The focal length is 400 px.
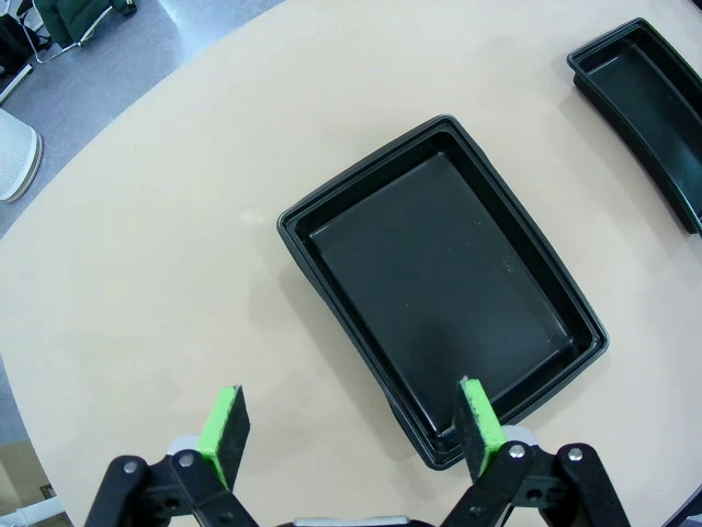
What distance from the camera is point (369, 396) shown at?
0.822 ft

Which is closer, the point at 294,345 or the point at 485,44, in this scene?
the point at 294,345

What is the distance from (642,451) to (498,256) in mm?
192

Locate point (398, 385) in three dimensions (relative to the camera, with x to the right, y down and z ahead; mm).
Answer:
(30, 73, 242)

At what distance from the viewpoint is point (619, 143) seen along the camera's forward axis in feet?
0.852

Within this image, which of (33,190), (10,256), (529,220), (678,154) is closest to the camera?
(529,220)

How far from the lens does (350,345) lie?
258 millimetres

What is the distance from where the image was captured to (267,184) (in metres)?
0.284

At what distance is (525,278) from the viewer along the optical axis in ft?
0.819

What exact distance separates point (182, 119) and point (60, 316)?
207 mm

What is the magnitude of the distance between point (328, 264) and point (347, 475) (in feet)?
0.475

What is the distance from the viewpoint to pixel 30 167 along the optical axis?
4.485ft

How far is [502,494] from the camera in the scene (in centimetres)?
7.4

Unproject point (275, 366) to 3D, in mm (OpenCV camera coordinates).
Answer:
(-51, 66, 261)

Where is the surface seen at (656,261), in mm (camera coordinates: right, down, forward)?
(234, -6, 240)

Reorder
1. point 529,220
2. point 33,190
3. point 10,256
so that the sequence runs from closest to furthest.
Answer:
1. point 529,220
2. point 10,256
3. point 33,190

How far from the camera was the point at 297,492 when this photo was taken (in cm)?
24.4

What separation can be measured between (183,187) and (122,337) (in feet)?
0.427

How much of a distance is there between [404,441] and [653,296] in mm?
213

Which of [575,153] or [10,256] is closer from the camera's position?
[575,153]

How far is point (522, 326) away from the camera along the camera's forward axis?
245mm

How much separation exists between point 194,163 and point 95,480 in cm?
28.7

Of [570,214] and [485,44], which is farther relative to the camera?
[485,44]
